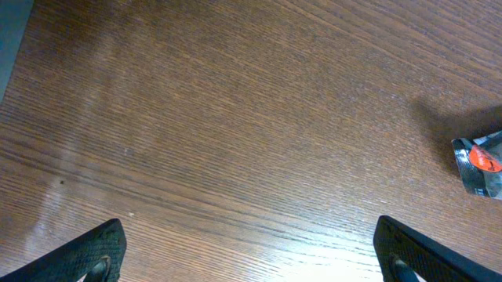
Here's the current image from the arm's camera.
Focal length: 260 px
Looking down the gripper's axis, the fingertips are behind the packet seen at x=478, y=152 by 91 mm.
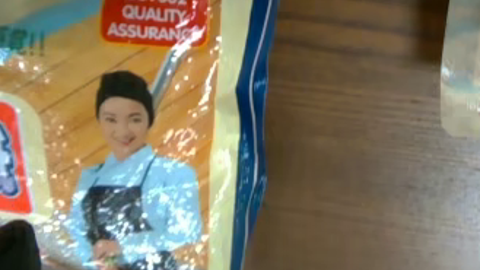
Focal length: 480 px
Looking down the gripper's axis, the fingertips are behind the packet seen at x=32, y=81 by 51 mm.
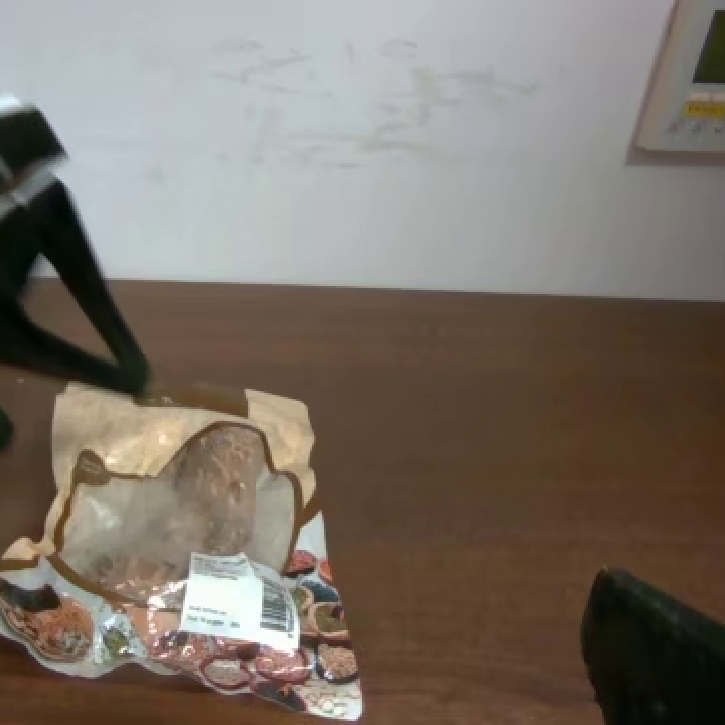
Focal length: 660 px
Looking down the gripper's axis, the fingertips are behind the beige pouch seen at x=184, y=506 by 183 mm.
